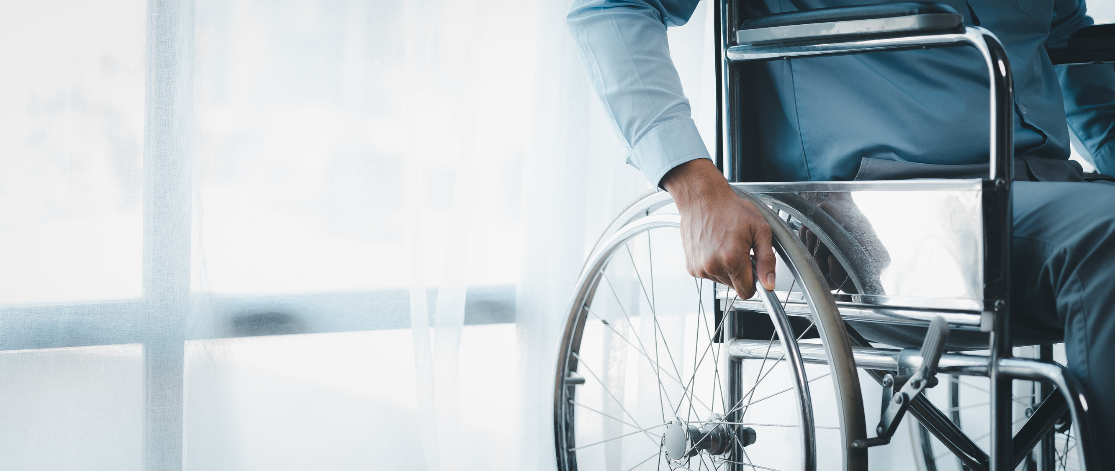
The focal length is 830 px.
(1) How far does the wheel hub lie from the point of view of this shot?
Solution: 918 millimetres.
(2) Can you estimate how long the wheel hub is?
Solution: 103 millimetres.
